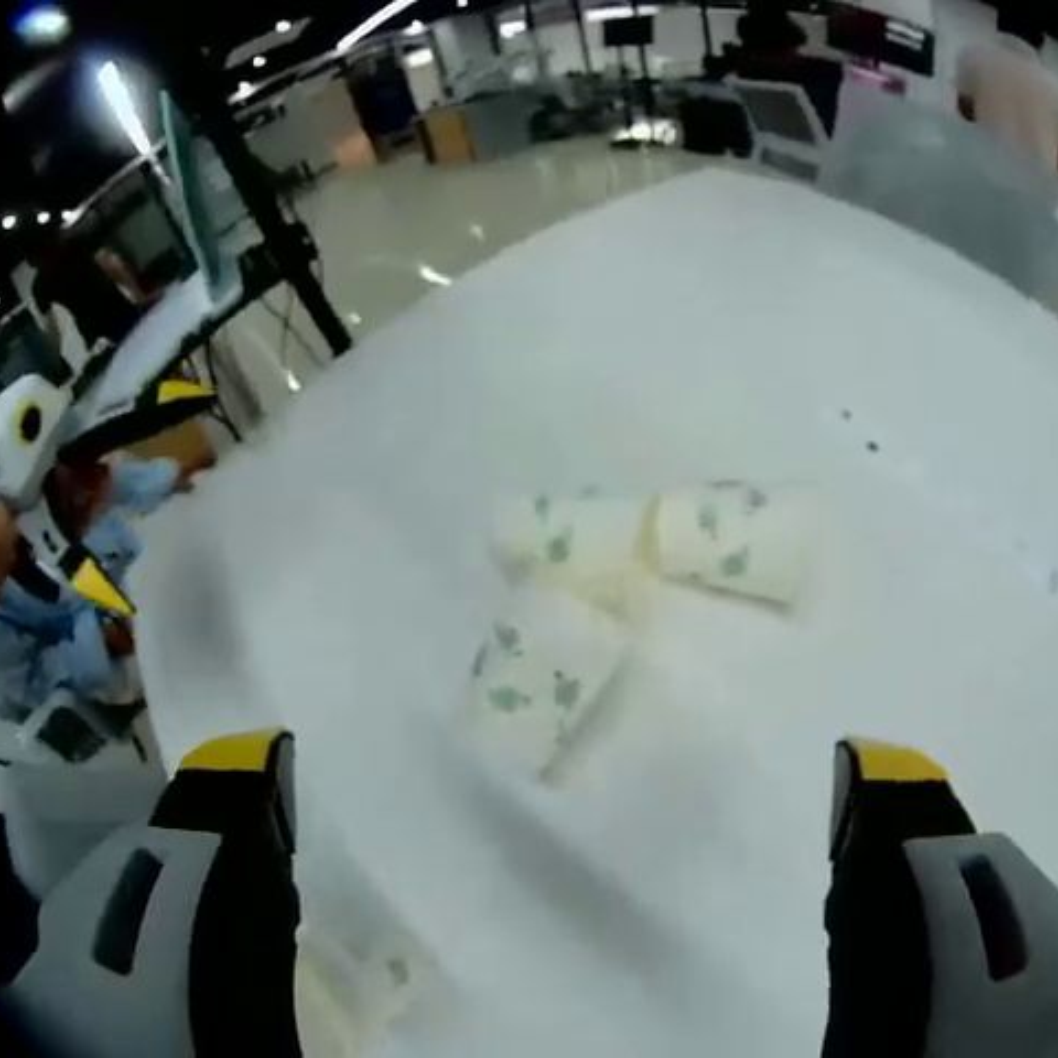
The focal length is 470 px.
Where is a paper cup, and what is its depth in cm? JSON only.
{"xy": [739, 538], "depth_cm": 21.8}
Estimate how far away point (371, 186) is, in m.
3.957
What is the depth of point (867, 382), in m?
0.330
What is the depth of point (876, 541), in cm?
25.9
